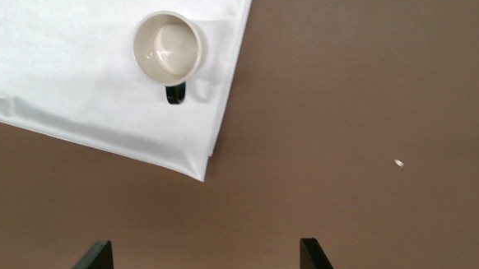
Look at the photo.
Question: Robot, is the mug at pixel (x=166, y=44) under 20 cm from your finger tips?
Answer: No

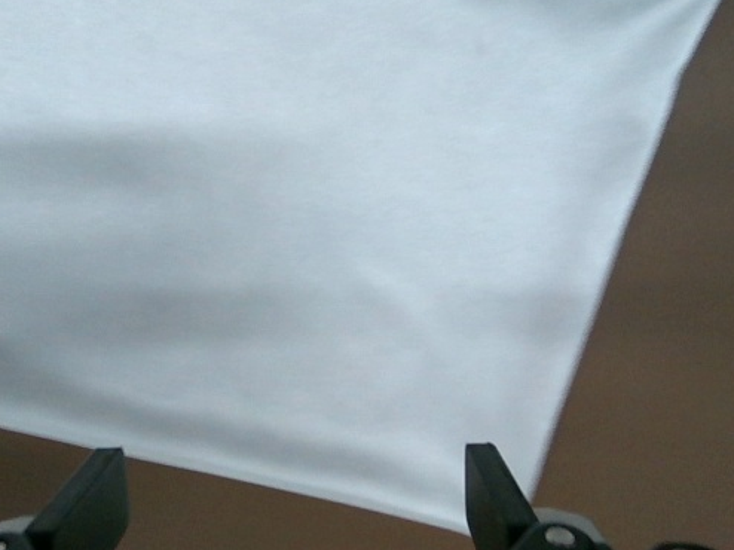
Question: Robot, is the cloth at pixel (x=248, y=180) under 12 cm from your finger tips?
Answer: No

